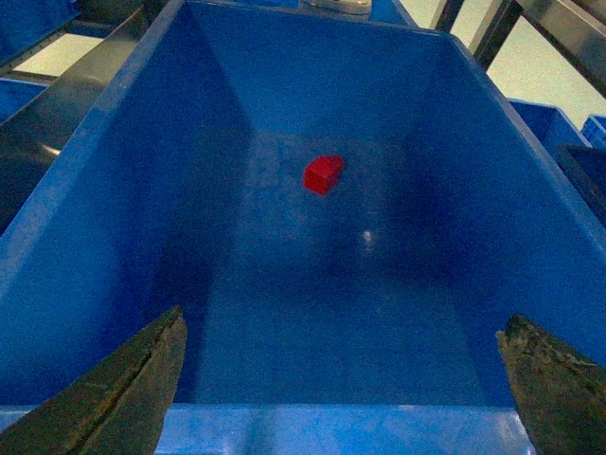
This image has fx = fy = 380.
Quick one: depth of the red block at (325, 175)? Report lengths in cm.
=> 47.8
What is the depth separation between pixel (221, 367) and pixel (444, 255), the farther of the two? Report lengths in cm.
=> 11.1
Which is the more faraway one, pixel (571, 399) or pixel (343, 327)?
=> pixel (343, 327)
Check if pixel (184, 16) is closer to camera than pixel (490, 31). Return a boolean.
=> True
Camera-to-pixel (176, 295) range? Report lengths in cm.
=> 37.3
